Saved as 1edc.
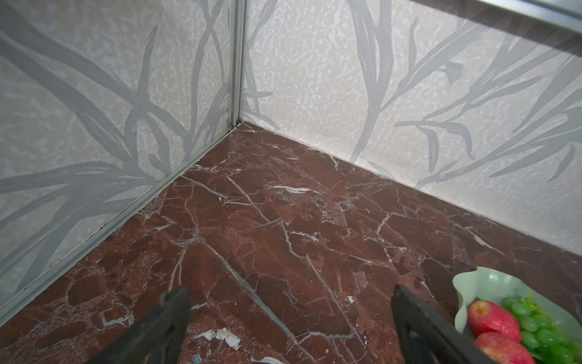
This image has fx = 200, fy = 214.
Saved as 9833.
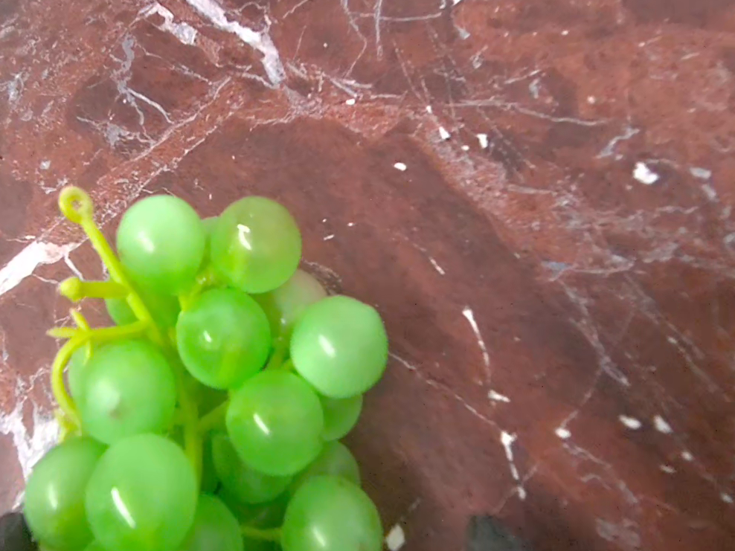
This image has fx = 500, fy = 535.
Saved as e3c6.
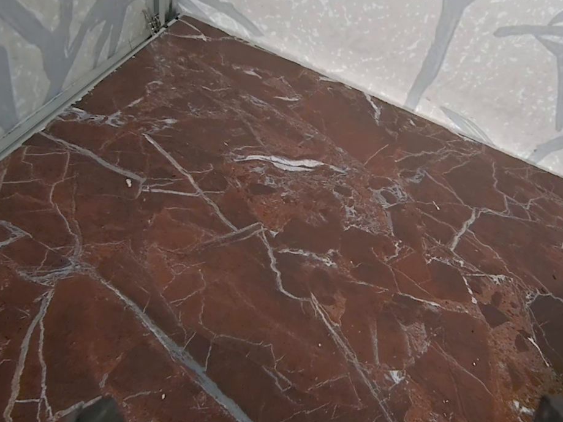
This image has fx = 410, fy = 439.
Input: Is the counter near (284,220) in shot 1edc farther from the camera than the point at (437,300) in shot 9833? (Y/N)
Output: Y
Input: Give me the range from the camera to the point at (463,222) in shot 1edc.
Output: 51.7 centimetres
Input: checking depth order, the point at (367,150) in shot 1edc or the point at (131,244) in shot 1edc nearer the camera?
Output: the point at (131,244) in shot 1edc
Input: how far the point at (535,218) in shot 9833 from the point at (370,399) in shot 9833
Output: 6.7 centimetres
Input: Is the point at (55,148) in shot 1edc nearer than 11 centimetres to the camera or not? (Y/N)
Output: N
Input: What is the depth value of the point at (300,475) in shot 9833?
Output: 10.5 centimetres
